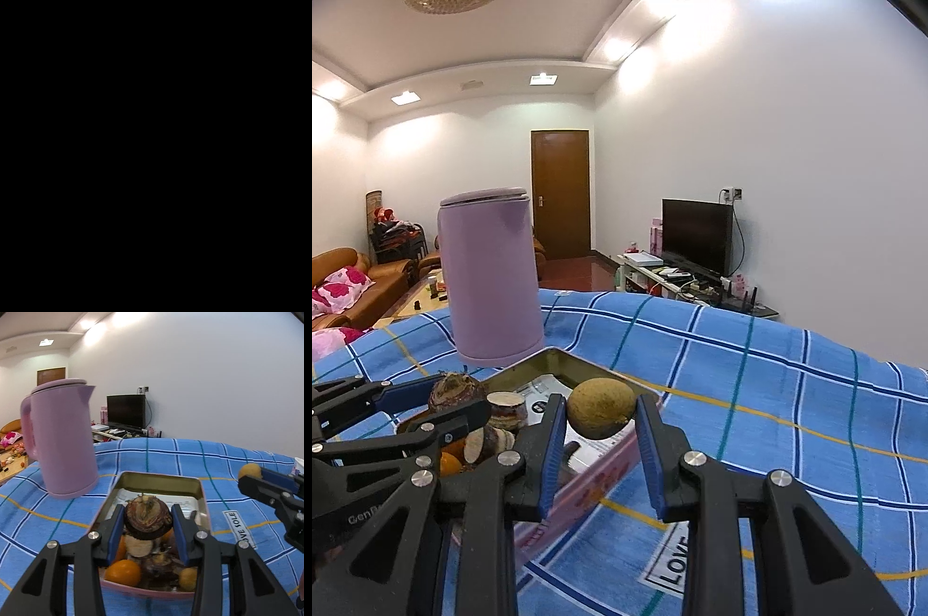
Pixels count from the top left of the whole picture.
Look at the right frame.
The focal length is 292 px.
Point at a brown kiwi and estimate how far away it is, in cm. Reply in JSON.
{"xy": [600, 413], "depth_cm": 11.0}
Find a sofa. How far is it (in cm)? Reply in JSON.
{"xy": [383, 293], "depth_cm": 211.2}
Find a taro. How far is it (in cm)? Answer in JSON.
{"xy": [454, 388], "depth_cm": 16.2}
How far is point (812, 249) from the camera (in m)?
1.096
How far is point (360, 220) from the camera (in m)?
2.851
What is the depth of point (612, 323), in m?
0.404
